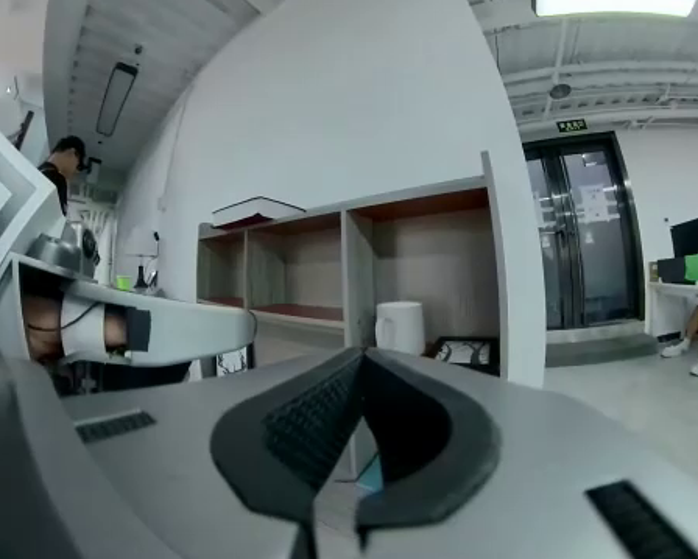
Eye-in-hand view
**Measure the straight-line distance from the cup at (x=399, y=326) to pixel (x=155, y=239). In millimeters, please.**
~1655 mm

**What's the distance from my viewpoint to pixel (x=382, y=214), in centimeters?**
~44.0 cm

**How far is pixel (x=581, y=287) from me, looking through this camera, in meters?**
~1.993 m

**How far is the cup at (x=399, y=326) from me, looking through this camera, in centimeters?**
~37.4 cm

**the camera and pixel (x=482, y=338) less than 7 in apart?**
no

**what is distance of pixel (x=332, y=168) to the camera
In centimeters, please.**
~57.6 cm

